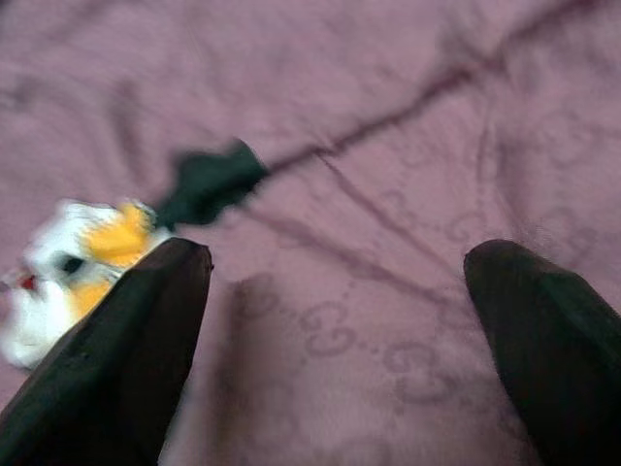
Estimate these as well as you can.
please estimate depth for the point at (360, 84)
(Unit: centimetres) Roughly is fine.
Depth: 15 cm.

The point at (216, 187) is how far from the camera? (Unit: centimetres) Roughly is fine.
Approximately 15 cm.

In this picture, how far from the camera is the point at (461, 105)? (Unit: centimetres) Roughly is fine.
Approximately 14 cm.

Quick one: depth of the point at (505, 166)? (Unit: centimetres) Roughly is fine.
About 13 cm.

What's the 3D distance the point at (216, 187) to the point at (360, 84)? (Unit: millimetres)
Somewhere around 66 mm.

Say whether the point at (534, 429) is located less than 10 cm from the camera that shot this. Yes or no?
Yes.

